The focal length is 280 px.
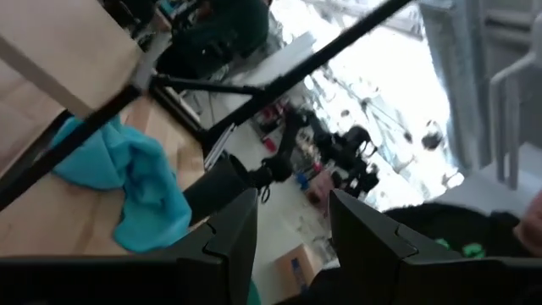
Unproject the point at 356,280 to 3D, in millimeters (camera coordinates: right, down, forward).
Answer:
(25, 37, 81)

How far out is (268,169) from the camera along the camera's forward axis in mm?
915

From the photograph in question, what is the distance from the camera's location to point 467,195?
10.750 ft

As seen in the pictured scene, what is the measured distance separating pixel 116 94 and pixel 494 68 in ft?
11.355

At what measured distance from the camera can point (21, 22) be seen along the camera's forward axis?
0.168 metres

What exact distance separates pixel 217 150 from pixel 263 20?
4.413ft

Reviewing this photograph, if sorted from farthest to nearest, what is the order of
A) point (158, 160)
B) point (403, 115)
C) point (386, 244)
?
point (403, 115)
point (158, 160)
point (386, 244)

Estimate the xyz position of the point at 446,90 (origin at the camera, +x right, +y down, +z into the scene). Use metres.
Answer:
(1.874, -0.696, 2.930)

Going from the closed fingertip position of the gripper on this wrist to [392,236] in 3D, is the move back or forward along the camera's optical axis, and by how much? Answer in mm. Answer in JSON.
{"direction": "back", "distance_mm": 42}

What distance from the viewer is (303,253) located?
3250mm

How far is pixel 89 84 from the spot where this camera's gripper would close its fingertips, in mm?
174

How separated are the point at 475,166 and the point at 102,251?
406.3 cm

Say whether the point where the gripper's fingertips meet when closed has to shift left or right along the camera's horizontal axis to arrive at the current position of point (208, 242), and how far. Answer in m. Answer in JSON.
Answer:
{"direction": "left", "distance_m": 0.025}

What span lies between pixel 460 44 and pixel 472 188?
172.2 centimetres

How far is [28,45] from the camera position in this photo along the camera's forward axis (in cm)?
16.1

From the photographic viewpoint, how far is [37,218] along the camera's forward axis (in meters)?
0.252

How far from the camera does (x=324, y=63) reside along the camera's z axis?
728 mm

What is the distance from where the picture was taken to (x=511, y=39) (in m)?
2.392

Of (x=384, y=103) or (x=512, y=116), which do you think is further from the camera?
(x=384, y=103)

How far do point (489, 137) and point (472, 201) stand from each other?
0.768 metres

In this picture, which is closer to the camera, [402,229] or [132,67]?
[402,229]

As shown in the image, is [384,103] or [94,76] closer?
[94,76]

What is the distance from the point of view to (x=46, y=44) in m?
0.176

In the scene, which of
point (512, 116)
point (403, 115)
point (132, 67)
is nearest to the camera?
point (132, 67)

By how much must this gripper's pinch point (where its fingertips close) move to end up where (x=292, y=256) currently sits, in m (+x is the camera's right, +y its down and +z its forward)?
(0.227, 1.197, 3.175)

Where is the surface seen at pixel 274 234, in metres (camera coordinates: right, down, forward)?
(0.027, 1.070, 3.701)

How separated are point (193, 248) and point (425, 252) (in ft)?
0.169
